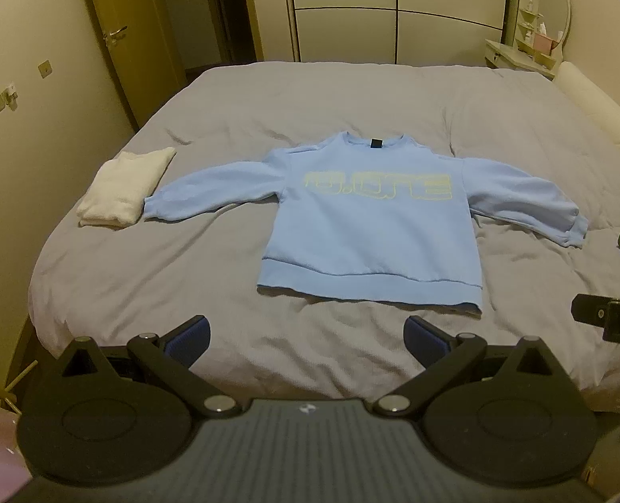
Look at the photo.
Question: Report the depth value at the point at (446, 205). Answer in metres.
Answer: Somewhere near 0.619 m.

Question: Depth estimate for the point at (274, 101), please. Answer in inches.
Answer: Roughly 39.1 in from the viewpoint.

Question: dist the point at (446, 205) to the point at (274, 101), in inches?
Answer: Around 29.0 in, point to point.

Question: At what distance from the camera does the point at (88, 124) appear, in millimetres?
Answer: Looks like 1330 mm.

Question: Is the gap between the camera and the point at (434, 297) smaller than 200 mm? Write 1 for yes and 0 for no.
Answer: 0

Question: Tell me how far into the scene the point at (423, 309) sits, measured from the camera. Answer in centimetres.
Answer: That's 48.1 cm.

